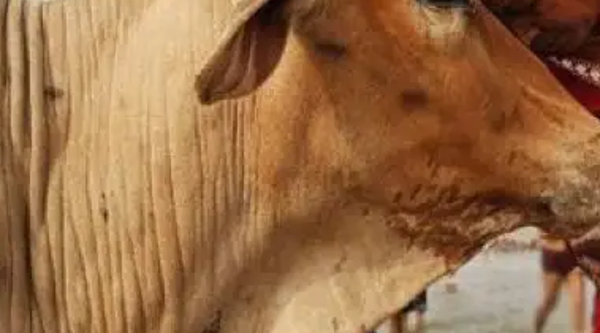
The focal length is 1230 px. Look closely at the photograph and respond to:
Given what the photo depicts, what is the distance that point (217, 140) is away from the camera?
2414 mm

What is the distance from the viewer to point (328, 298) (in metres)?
2.51

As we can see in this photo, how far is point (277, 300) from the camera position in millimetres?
2496

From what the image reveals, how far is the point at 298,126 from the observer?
2.42m

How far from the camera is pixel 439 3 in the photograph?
96.5 inches

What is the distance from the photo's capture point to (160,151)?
240cm

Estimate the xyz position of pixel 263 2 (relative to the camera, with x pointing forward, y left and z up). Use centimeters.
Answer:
(220, 6, 29)

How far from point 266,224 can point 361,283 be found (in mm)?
250

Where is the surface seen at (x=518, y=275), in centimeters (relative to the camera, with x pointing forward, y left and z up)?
(3349, -599, -299)

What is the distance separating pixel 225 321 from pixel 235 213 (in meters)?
0.21

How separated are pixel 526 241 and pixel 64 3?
55449mm

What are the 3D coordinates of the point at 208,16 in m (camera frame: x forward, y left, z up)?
(2.43, 0.18, 0.29)

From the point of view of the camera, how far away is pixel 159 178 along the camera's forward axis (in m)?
2.40

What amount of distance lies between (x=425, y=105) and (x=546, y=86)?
11.0 inches

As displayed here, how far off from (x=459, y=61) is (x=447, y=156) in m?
0.20

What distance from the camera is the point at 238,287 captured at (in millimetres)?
2466

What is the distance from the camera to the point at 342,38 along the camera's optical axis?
2407 mm

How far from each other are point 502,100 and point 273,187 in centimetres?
50
